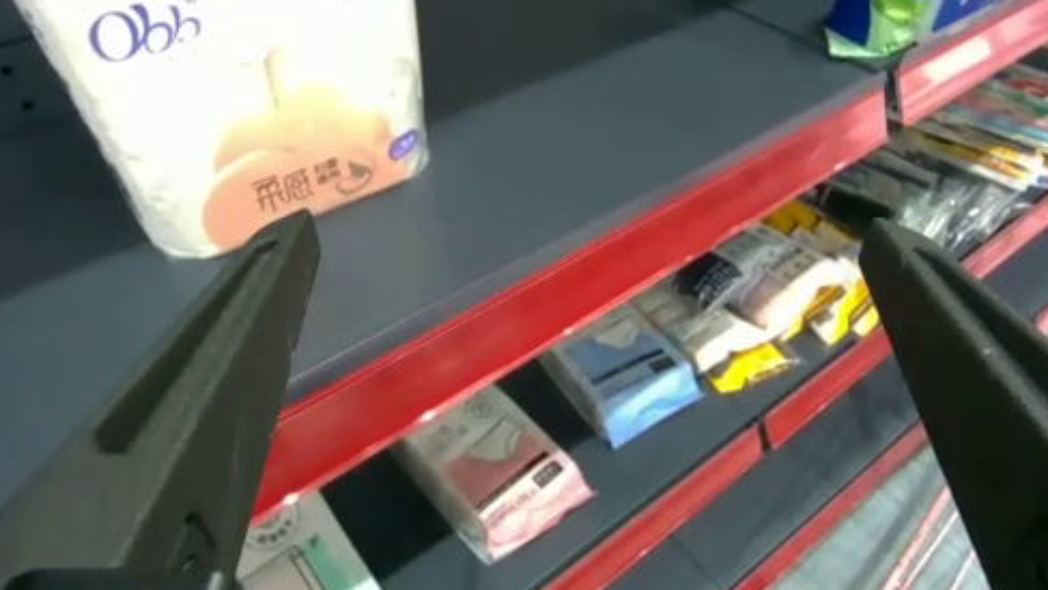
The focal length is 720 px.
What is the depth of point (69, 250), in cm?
38.2
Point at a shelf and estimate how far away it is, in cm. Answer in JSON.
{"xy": [564, 153], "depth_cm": 42.0}
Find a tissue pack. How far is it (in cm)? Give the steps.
Pixel: (231, 57)
Edge pixels: (55, 68), (417, 38)
Size in the image = √((417 − 55)² + (68 − 38)²) = 363 px
Physical size ≈ 15.5 cm
Depth = focal length × physical size ÷ size in the image = 720 × 15.5 ÷ 363 = 30.7 cm
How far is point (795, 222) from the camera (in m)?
0.921
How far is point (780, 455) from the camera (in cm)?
114.2
